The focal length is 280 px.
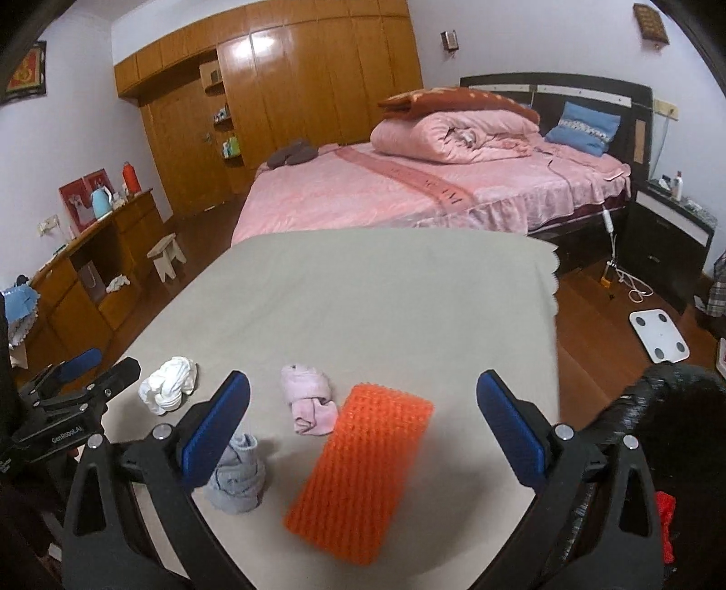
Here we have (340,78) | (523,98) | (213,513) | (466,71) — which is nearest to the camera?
(213,513)

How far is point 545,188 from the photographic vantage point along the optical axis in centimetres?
79.0

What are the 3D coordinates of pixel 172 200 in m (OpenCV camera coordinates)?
(-2.625, -1.326, 2.978)

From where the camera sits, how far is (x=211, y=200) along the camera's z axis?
3.160 metres

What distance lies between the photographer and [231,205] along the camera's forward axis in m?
3.096

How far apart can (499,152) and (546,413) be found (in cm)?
118.6

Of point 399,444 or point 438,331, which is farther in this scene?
point 438,331

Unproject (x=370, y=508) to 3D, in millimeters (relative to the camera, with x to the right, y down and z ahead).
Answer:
(4, 138, 145)

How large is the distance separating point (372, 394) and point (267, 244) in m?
0.382

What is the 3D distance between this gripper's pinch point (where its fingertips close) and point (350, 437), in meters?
0.088

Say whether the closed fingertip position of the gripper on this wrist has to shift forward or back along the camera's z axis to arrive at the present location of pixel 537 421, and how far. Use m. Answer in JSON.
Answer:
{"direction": "back", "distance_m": 0.062}

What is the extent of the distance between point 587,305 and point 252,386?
1196 mm

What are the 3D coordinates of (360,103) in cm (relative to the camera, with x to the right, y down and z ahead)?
(-4.0, -223.9, 264.1)

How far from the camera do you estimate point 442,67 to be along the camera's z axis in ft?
7.096

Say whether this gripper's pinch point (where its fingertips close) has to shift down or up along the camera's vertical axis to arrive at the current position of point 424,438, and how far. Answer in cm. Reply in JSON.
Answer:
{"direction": "down", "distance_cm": 6.8}

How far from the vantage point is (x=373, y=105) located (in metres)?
2.696

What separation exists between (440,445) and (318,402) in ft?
0.318

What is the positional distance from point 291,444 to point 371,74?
3.521 m

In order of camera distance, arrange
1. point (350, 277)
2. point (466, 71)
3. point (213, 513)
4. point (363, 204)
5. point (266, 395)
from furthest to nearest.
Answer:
point (466, 71) → point (363, 204) → point (350, 277) → point (266, 395) → point (213, 513)

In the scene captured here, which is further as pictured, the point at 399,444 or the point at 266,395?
the point at 266,395

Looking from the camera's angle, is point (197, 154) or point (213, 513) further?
point (197, 154)

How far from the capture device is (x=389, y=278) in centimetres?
34.8

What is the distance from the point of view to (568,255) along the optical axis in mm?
965

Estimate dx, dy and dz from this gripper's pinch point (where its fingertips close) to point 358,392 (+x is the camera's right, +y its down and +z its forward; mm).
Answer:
(-6, 40, 87)

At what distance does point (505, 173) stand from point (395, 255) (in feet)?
2.600

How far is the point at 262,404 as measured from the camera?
23.0cm

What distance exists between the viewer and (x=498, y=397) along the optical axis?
0.085m
